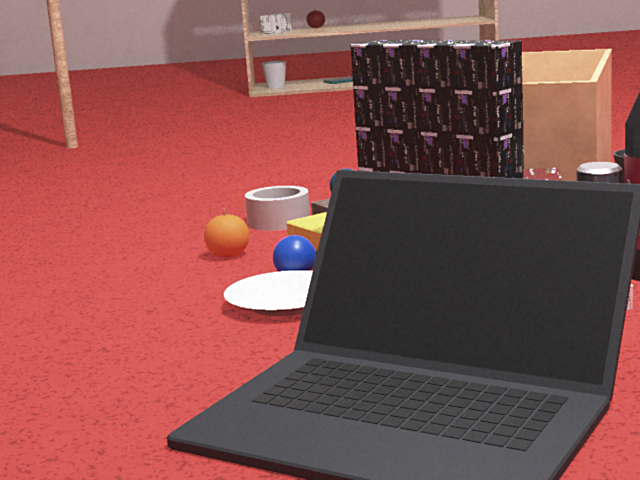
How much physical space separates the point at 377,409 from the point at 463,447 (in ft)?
0.343

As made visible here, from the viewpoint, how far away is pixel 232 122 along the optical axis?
2.725 m

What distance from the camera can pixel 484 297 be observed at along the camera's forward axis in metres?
1.018

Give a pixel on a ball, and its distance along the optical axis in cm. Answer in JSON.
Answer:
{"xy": [294, 254], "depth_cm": 134.3}

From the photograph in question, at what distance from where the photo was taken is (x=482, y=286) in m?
1.023

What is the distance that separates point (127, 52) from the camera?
4.429m

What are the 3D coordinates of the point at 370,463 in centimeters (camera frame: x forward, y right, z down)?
(84.3, 4.0, 17.8)

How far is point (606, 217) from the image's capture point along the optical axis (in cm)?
98.9

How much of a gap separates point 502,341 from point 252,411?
0.243 metres

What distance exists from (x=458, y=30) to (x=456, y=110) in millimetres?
3321

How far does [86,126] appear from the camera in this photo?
9.302 ft

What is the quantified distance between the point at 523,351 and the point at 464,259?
0.113 meters

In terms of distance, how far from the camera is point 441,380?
991 millimetres

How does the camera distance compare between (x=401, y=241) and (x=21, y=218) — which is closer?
(x=401, y=241)

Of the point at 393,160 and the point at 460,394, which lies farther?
the point at 393,160

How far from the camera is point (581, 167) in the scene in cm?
128.2

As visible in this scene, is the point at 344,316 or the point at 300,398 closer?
the point at 300,398

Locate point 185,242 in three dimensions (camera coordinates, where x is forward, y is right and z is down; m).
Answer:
(1.593, -0.202, 0.004)
